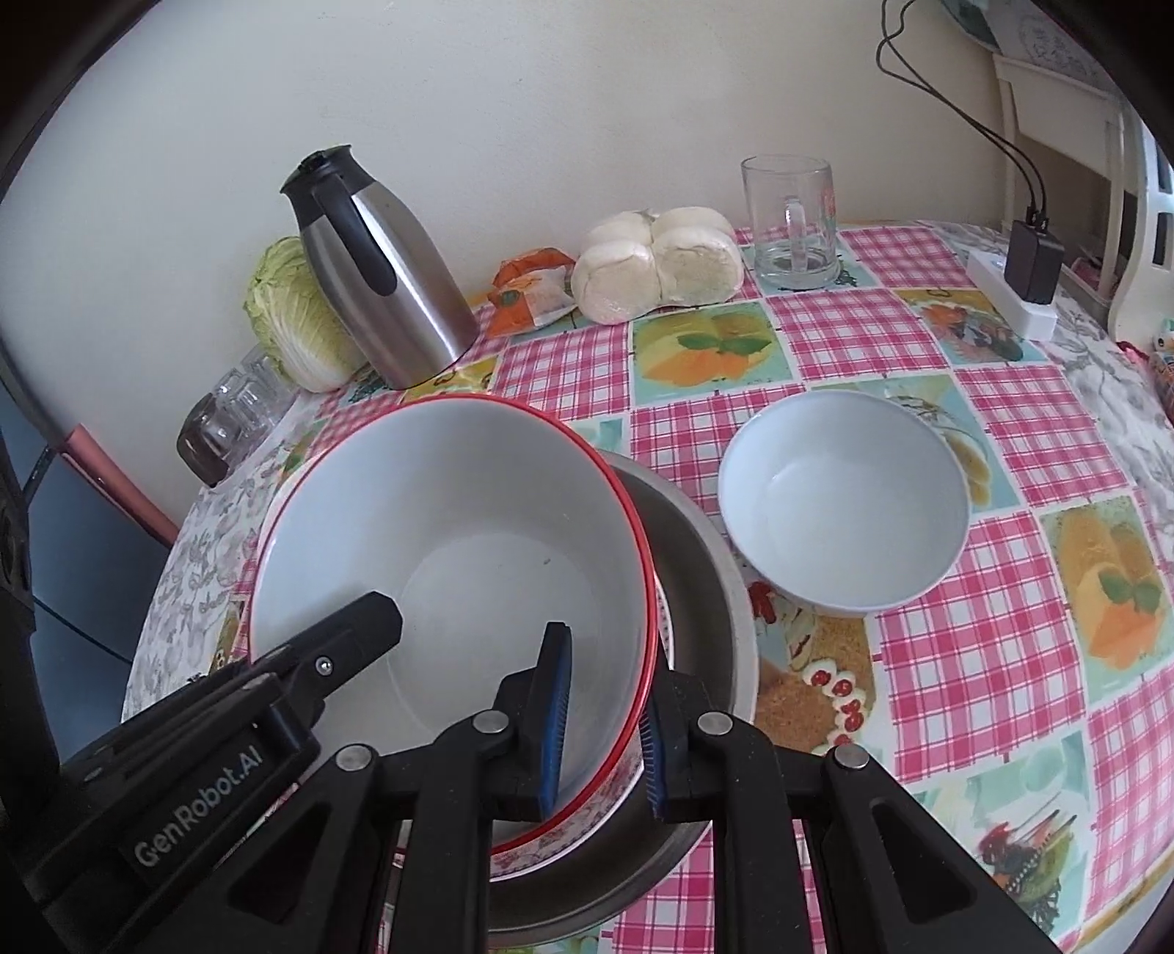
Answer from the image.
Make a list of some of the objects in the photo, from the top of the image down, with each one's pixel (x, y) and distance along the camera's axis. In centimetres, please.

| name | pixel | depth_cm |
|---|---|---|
| clear glass mug | [791, 201] | 25.6 |
| orange plastic food packet | [530, 291] | 38.0 |
| green cabbage | [289, 314] | 38.1 |
| plain white bowl | [848, 503] | 18.8 |
| large metal basin | [710, 611] | 15.1 |

